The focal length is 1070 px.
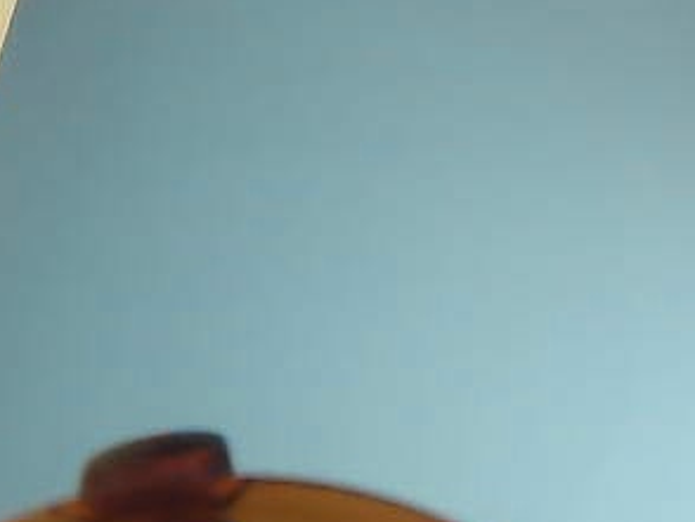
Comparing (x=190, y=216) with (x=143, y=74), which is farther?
(x=143, y=74)

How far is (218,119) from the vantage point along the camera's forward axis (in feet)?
7.021

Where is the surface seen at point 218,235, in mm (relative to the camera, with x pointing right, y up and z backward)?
(-236, 47, -1980)

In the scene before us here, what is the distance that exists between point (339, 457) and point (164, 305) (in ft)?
1.392

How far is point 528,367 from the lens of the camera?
1818mm

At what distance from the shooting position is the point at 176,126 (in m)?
2.130

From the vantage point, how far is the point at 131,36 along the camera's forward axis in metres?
2.268

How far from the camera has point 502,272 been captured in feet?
6.310

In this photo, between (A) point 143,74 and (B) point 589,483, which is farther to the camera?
(A) point 143,74

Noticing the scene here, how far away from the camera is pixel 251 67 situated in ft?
7.273

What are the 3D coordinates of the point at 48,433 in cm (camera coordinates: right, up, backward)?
(-49.2, -28.4, -176.9)

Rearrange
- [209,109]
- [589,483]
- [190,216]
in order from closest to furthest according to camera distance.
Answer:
[589,483]
[190,216]
[209,109]

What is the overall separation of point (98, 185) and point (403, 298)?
62.3 cm

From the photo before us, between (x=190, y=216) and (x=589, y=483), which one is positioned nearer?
(x=589, y=483)

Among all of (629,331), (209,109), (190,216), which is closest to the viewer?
(629,331)

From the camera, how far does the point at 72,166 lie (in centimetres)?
207.5

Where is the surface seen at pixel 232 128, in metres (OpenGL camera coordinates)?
(-0.223, 0.257, -2.124)

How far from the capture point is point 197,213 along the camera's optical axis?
2.009 m

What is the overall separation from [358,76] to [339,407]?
29.27 inches

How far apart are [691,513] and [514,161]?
74.6 cm

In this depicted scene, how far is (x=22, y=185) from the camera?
2052 mm

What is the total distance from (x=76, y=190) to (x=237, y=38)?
48.1cm

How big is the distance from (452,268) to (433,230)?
9.0cm
